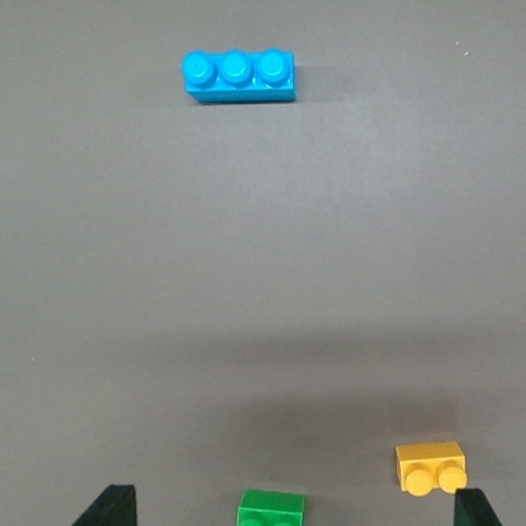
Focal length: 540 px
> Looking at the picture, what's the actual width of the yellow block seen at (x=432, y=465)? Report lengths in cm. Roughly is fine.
4 centimetres
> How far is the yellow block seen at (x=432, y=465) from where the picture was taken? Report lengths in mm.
506 millimetres
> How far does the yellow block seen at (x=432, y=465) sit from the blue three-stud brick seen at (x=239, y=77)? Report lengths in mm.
392 millimetres
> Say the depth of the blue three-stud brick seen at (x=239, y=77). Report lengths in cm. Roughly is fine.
46 centimetres
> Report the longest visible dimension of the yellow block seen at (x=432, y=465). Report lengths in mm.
64 millimetres
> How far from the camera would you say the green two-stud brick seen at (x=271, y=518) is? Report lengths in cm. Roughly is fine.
51 centimetres
